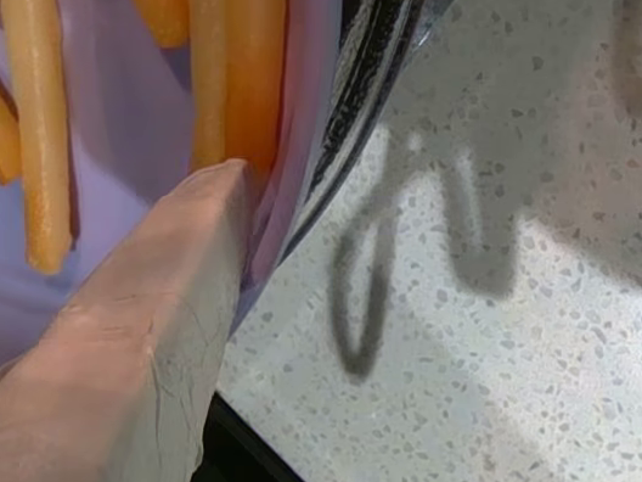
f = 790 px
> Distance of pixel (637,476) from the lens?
Looking through the camera, pixel (637,476) is about 19.8 cm away.
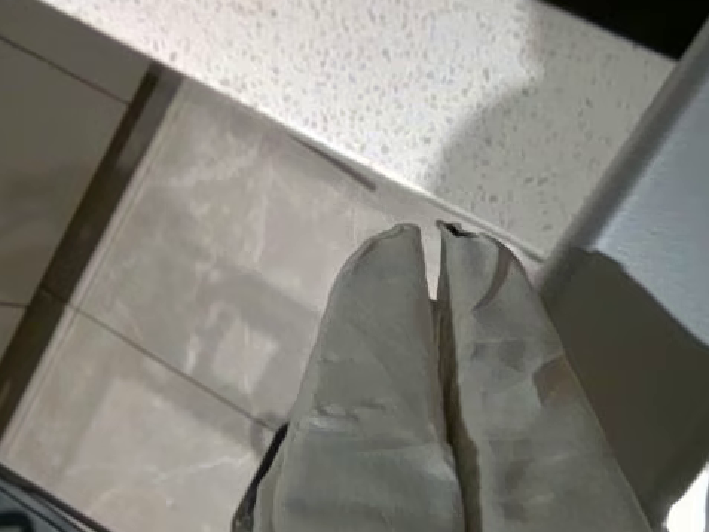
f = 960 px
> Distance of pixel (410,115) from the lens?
Looking through the camera, pixel (410,115) is about 43.9 cm away.
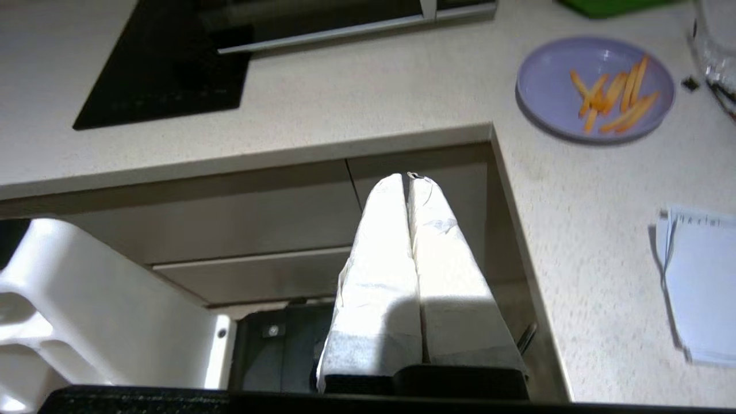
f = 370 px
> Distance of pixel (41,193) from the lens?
Looking through the camera, pixel (41,193) is about 65.9 cm away.
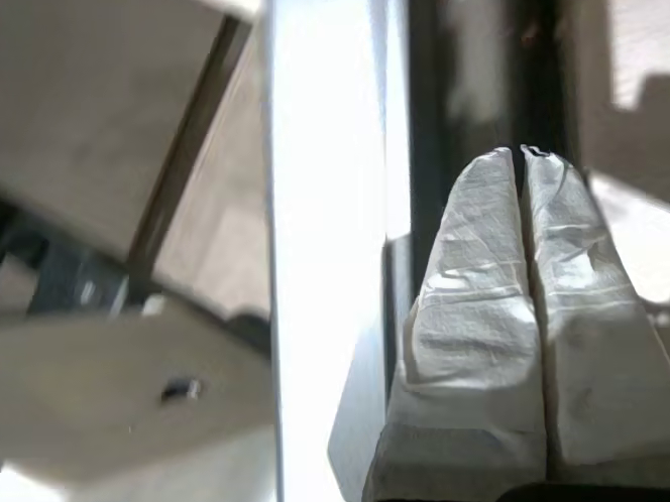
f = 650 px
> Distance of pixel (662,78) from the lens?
Looking through the camera, pixel (662,78) is about 33.9 cm away.
